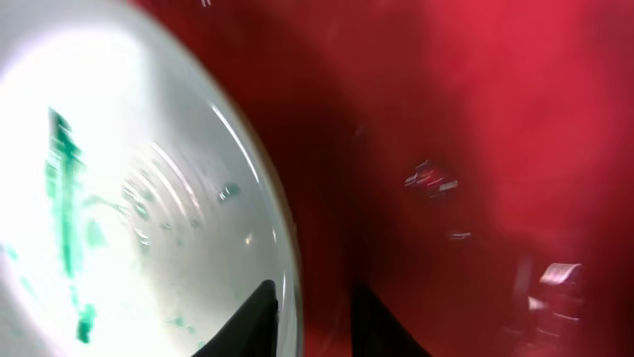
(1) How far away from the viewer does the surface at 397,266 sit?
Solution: Roughly 96 millimeters.
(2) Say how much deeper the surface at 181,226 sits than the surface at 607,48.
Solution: Roughly 41 millimeters.
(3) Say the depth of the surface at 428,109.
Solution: Roughly 86 millimeters.
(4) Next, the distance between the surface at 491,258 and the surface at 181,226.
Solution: Roughly 99 millimeters.
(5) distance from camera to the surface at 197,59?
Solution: Roughly 103 millimeters.
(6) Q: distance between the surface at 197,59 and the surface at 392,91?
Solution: Roughly 63 millimeters.
